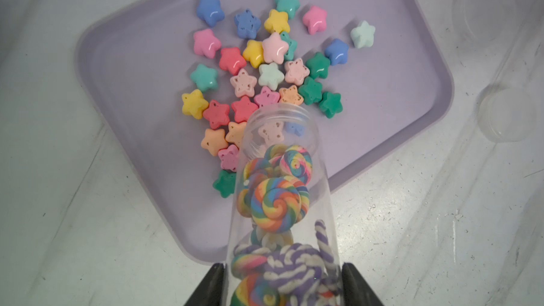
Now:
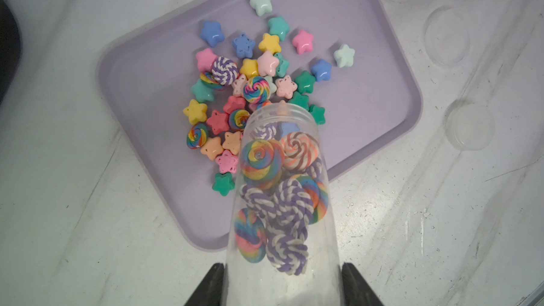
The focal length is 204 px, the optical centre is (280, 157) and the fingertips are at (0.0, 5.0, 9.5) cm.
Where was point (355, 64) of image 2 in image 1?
[375, 44]
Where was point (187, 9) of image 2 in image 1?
out of view
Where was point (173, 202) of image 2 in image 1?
[167, 207]
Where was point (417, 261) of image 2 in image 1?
[449, 270]
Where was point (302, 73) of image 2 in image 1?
[315, 55]
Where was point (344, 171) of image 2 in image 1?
[364, 169]
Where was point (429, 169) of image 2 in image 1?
[460, 164]
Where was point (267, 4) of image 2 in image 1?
out of view
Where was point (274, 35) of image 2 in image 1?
[282, 12]
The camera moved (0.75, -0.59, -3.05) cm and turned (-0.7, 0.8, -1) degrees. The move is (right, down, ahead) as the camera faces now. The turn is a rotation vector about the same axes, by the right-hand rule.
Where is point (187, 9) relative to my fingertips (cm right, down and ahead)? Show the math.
Same point in image 1: out of view, so can't triangulate
Estimated depth: about 20.1 cm
Right of the camera: about -9.2 cm
Down from the camera: about -13.7 cm
From the fingertips = (right, down, depth) - fingertips = (-9.2, -13.7, 20.1) - (0.0, 5.0, 9.5) = (-9.2, -18.7, 10.6) cm
Would the fingertips close on that exact spot? no
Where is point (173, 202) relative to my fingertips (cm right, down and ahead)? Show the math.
Same point in image 1: (167, 207)
Lens distortion: small
Corrected for the turn = (167, 207) rotated by (0.7, -0.8, 1) degrees = (163, 203)
Disparity in x = 163 - 173 = -10 px
Pixels from centre = 163 - 280 = -117 px
Depth = (focal length * move right - pixels from centre * move ahead) / disparity = (204 * 0.75 - (-117) * (-3.05)) / (-10) = (153 - 356.85) / (-10) = -203.85 / (-10) = 20.4 cm
Right of the camera: about -10.7 cm
Down from the camera: about 4.3 cm
From the fingertips = (right, down, depth) - fingertips = (-10.7, 4.3, 20.4) - (0.0, 5.0, 9.5) = (-10.7, -0.7, 10.9) cm
Would the fingertips close on that exact spot? no
